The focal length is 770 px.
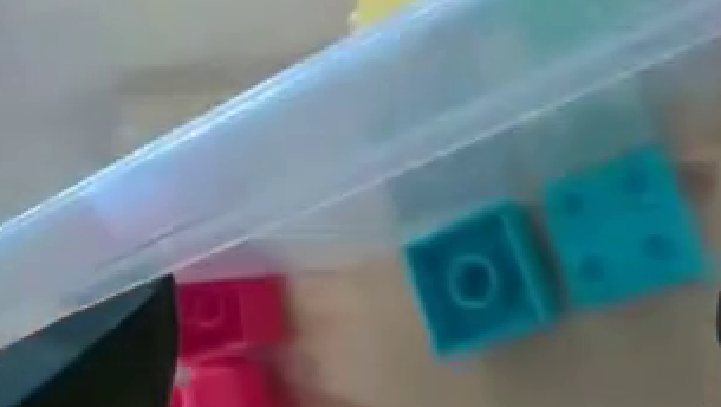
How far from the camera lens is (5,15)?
362mm

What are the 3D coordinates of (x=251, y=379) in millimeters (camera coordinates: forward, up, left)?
(243, -55, 33)

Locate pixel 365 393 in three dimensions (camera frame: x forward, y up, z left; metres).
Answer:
(0.237, -0.058, -0.002)

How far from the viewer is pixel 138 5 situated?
312mm

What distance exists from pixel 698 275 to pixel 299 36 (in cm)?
15.0

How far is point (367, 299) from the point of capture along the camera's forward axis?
0.239 m

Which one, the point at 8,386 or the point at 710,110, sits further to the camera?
the point at 710,110

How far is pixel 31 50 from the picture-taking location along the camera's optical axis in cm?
34.7

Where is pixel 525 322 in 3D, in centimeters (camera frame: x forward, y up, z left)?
(18.8, -2.9, -4.1)

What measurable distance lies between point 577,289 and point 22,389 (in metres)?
0.138

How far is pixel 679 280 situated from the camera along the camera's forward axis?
0.622ft

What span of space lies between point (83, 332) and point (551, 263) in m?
0.139

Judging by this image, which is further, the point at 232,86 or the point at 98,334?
the point at 232,86

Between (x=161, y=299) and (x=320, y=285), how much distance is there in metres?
0.150

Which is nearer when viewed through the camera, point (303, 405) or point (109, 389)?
point (109, 389)

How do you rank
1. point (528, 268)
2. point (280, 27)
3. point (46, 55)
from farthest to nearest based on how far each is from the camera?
point (46, 55) → point (280, 27) → point (528, 268)

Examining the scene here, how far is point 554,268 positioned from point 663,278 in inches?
1.23

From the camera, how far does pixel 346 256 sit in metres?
0.245

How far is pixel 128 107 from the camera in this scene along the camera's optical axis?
1.011 feet

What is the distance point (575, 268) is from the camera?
7.16 inches

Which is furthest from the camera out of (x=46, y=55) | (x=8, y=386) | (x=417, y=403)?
(x=46, y=55)

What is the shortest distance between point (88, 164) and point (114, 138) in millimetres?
18

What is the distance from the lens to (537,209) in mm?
201
